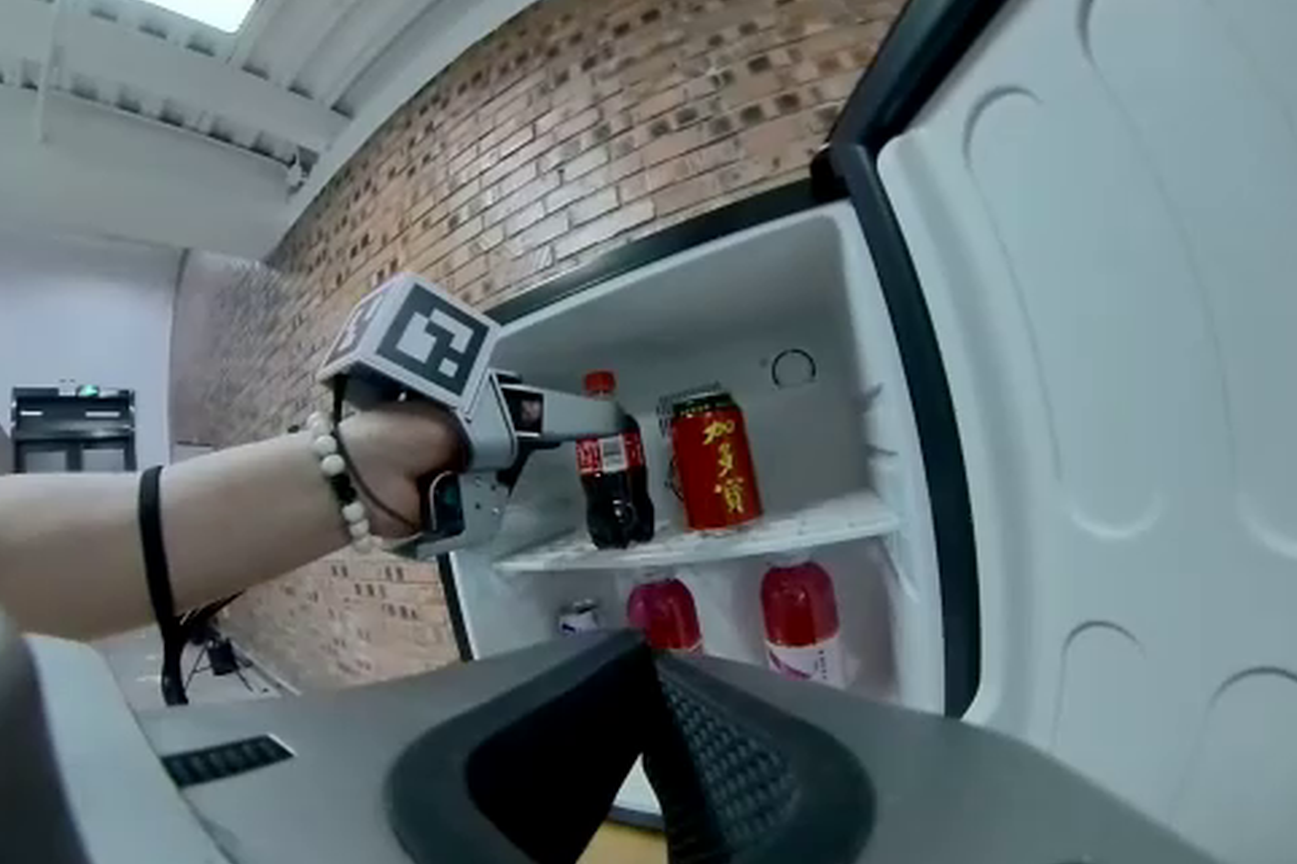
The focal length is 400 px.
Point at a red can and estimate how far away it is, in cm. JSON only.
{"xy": [706, 426], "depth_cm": 32.3}
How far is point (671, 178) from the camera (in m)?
0.672
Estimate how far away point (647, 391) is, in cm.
47.9
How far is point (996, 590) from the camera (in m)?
0.127
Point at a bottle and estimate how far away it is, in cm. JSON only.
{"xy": [803, 623], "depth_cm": 30.3}
